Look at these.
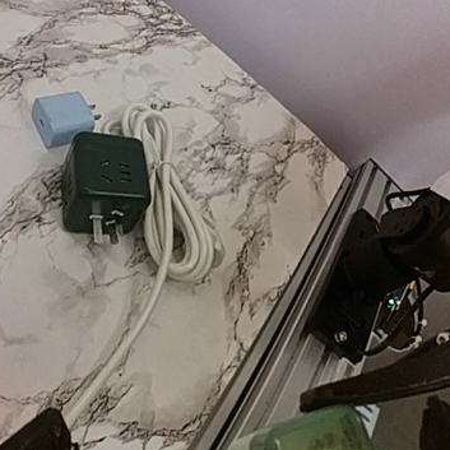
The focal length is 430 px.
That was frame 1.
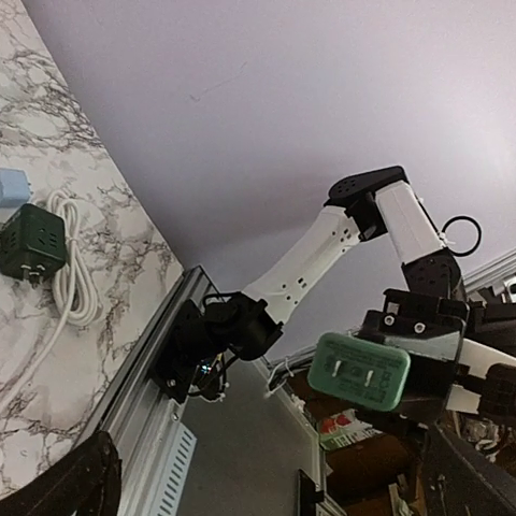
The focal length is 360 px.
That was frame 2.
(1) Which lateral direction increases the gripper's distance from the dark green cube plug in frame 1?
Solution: right
